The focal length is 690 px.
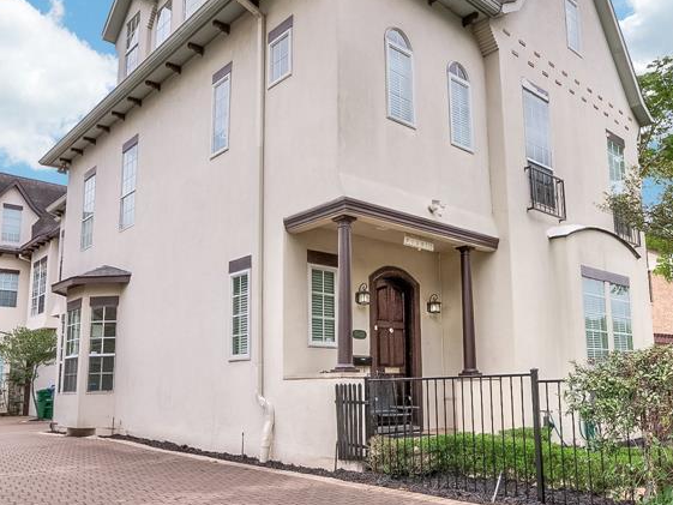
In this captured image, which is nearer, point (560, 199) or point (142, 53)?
point (560, 199)

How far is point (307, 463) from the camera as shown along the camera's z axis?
9275 mm

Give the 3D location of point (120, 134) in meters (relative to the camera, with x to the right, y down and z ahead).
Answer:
(-5.03, -2.77, 16.26)

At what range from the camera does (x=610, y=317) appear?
13562 millimetres

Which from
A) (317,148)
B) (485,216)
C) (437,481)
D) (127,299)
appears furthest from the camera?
(127,299)

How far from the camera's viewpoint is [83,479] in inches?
348

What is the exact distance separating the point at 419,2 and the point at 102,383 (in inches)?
399

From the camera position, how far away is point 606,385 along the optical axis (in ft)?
19.3

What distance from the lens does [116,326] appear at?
50.2 feet

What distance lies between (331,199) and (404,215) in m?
1.25

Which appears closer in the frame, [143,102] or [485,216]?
[485,216]

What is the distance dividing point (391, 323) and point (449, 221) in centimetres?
216

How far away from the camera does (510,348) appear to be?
11.1 m

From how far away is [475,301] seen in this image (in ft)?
38.5

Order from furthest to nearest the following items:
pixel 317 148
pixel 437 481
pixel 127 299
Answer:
pixel 127 299, pixel 317 148, pixel 437 481

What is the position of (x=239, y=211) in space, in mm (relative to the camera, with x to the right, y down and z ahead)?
(-1561, -677, 11293)

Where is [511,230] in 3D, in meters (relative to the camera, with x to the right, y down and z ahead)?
(2.95, -0.37, 11.56)

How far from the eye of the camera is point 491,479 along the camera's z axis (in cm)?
767

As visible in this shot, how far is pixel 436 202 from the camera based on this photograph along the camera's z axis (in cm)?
1059

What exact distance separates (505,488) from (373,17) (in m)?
6.73

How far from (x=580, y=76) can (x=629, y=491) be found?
35.3ft

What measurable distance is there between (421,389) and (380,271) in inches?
78.9

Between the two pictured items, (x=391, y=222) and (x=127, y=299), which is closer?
(x=391, y=222)
